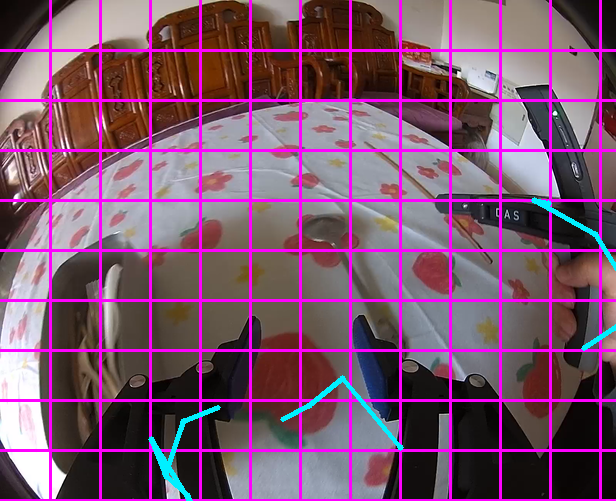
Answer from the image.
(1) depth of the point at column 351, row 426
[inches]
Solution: Relative to the camera, the point at column 351, row 426 sits at a depth of 5.0 inches.
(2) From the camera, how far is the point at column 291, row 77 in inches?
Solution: Relative to the camera, the point at column 291, row 77 sits at a depth of 29.0 inches.
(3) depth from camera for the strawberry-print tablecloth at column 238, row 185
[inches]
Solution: The depth of the strawberry-print tablecloth at column 238, row 185 is 11.3 inches.
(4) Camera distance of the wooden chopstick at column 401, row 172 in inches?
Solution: From the viewpoint of this photo, the wooden chopstick at column 401, row 172 is 12.0 inches away.
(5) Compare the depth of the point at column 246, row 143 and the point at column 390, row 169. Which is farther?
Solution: Measured from the camera, the farther of the point at column 246, row 143 and the point at column 390, row 169 is the point at column 246, row 143.
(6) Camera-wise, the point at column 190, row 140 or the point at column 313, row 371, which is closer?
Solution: When the point at column 190, row 140 and the point at column 313, row 371 are compared by distance to the camera, the closer is the point at column 313, row 371.
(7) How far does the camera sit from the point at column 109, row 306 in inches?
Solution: The camera sees the point at column 109, row 306 at a depth of 5.6 inches.
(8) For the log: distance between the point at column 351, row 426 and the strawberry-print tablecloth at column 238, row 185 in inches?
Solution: The segment joining the point at column 351, row 426 and the strawberry-print tablecloth at column 238, row 185 has a length of 11.4 inches.
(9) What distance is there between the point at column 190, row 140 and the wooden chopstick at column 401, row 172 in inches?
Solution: The vector from the point at column 190, row 140 to the wooden chopstick at column 401, row 172 has a length of 16.7 inches.
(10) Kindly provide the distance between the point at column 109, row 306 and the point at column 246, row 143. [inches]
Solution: A string stretched from the point at column 109, row 306 to the point at column 246, row 143 would measure 13.5 inches.
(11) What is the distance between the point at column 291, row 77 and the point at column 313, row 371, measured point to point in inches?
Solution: The direct distance between the point at column 291, row 77 and the point at column 313, row 371 works out to 39.7 inches.
